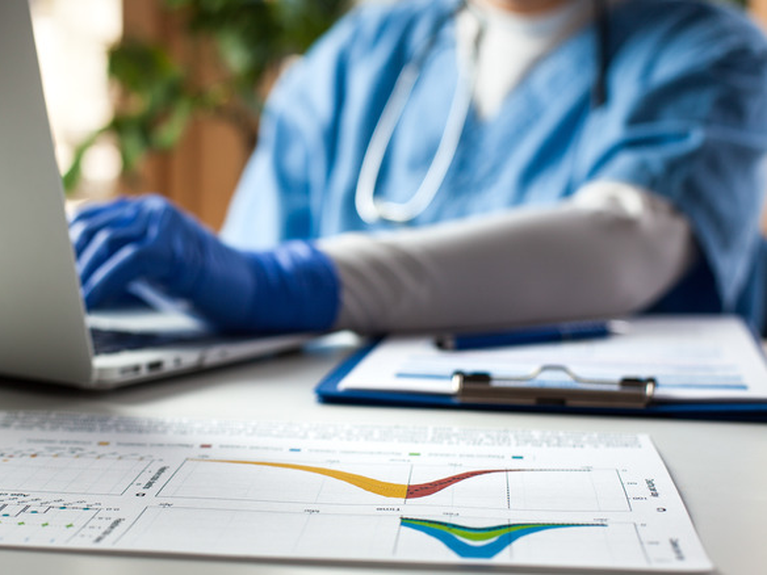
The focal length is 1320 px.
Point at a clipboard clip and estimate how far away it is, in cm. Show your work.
Position in the image: (554, 394)
Opposite edges: (455, 386), (652, 391)
Span in pixels = √((652 - 455)² + (391 - 386)²) = 197 px
Physical span ≈ 9.1 cm
Distance from the camera = focal length × physical span / span in pixels = 1320 × 9.1 / 197 = 61.0 cm
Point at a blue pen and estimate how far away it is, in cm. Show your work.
Position in the image: (529, 335)
Opposite edges: (436, 344), (619, 327)
Span in pixels = √((619 - 436)² + (344 - 327)²) = 184 px
Physical span ≈ 10.3 cm
Distance from the camera = focal length × physical span / span in pixels = 1320 × 10.3 / 184 = 73.9 cm
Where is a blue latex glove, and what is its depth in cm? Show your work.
Position in the image: (201, 269)
Opposite edges: (70, 230), (338, 306)
Span in pixels = √((338 - 70)² + (306 - 230)²) = 279 px
Physical span ≈ 15.3 cm
Distance from the camera = focal length × physical span / span in pixels = 1320 × 15.3 / 279 = 72.4 cm
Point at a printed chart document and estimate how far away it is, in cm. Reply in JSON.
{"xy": [289, 491], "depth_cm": 50.6}
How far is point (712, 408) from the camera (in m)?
0.601
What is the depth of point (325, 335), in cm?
78.2
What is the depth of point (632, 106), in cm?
89.8
